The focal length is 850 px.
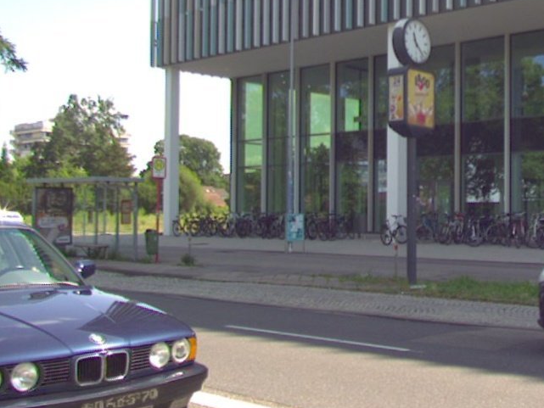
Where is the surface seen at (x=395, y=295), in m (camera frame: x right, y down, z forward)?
(2.38, 1.70, 16.08)

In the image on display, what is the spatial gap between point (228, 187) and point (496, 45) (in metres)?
16.9

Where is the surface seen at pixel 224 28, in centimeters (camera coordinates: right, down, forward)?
(-199, -764, 3828)

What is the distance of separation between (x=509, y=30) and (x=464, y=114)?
167 inches

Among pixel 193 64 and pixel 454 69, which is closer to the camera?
pixel 454 69

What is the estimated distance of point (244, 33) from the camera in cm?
3670

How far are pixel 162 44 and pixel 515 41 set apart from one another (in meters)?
17.5

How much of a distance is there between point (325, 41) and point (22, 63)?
60.7ft

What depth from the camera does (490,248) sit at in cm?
2792

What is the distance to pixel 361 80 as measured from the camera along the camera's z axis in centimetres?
4333

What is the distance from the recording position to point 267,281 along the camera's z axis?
19.6 metres

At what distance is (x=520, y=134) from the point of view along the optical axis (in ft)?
106

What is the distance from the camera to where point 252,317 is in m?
12.3

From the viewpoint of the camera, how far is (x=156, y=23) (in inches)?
1640

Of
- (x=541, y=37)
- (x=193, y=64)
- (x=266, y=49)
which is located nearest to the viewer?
(x=541, y=37)

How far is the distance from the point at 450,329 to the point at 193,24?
101 feet

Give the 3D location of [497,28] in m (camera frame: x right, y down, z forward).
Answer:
(8.54, -6.42, 30.96)

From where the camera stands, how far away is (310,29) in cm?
3418

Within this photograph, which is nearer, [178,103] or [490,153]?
[490,153]

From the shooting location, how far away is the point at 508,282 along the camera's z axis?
1619 cm

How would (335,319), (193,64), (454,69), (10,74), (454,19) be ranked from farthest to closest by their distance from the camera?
(10,74) → (193,64) → (454,69) → (454,19) → (335,319)

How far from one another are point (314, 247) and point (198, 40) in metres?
12.6

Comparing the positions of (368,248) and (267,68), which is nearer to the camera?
(368,248)
